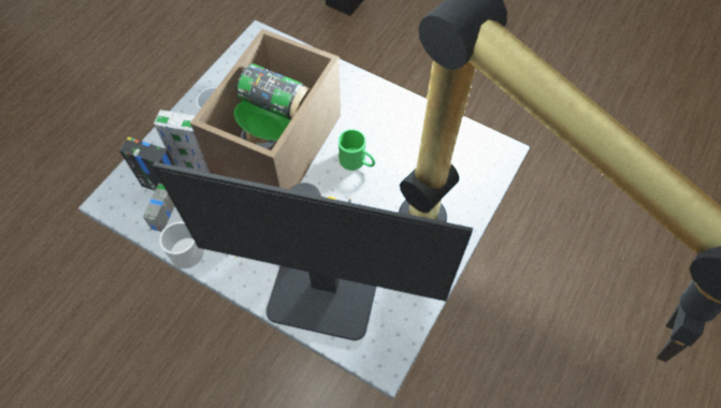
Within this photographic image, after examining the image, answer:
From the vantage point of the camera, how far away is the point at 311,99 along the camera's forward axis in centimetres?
129.9

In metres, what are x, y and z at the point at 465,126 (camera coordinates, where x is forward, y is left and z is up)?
(1.537, -0.270, 0.200)

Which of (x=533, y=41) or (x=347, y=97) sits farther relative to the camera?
(x=533, y=41)

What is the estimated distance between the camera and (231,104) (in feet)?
4.529

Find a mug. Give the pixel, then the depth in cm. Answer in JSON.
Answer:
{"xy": [177, 243], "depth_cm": 137.3}

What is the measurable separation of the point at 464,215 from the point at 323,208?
1.825ft

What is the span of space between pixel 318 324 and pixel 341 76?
68.4 centimetres

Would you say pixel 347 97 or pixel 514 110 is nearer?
pixel 347 97

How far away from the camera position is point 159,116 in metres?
1.325

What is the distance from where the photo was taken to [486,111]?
8.451 feet

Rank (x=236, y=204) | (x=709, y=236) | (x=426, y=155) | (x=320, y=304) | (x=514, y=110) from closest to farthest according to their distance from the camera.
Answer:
(x=709, y=236)
(x=236, y=204)
(x=426, y=155)
(x=320, y=304)
(x=514, y=110)

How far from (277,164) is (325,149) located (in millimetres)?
255

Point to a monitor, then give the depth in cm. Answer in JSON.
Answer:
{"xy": [318, 247], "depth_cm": 108.7}

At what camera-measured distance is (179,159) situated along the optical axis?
4.694ft

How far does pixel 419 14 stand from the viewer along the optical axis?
284.6cm

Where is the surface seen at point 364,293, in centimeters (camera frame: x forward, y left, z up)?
(131.2, -0.9, -19.4)

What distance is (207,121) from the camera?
131.1 centimetres

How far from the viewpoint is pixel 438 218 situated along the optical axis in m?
1.371

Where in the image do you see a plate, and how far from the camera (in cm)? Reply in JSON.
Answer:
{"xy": [260, 121], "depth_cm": 137.8}

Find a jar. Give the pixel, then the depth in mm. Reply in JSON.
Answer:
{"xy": [271, 91], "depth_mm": 1309}

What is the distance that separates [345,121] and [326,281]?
467 mm
